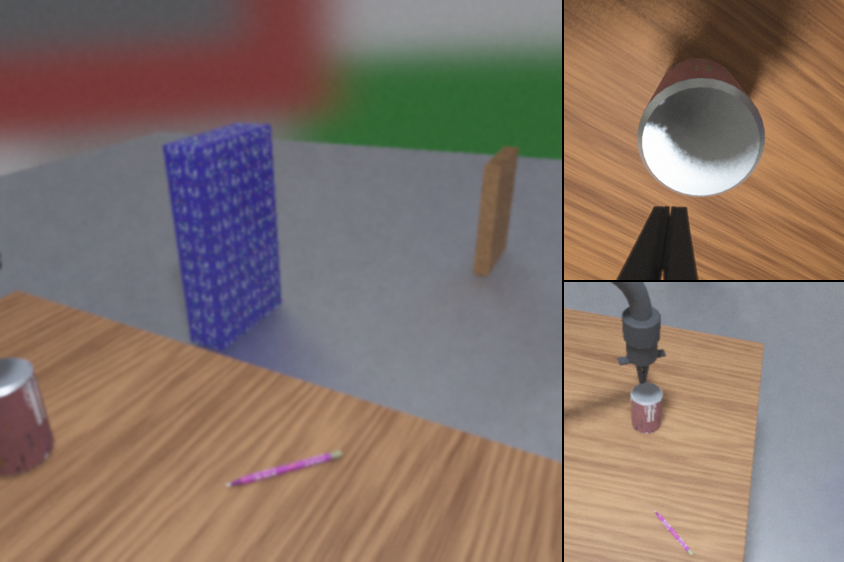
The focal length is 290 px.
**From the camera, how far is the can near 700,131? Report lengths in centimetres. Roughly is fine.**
About 16 cm.

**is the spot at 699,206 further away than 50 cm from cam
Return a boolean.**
False

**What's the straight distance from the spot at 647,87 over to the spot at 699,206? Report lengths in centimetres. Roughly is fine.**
About 14 cm.

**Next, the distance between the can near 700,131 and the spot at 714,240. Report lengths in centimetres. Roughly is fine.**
About 20 cm.

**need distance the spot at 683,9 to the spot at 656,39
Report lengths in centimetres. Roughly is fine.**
About 3 cm.

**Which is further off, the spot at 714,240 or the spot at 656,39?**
The spot at 714,240.

